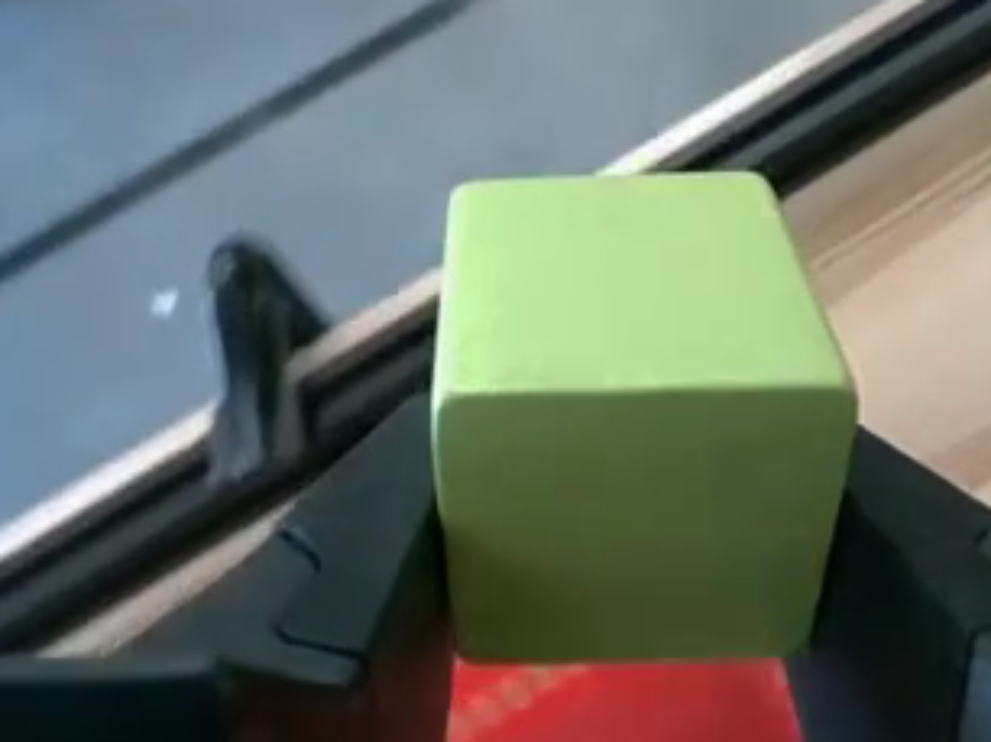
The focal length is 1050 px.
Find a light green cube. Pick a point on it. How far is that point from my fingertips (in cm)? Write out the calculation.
Where the fingertips would meet: pixel (606, 449), depth: about 11.0 cm
Light green cube: pixel (642, 390), depth: about 7.2 cm
Ahead = object depth - fingertip depth = 7.2 - 11.0 = -3.8 cm
Right of the fingertips: about -0.1 cm
Down from the fingertips: about -1.1 cm
Distance = sqrt(ahead^2 + right^2 + down^2) = sqrt((-3.8)^2 + (-0.1)^2 + (-1.1)^2) = 4.0 cm
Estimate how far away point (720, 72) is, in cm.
159.1
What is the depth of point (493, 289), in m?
0.082
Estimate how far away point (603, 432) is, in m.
0.074
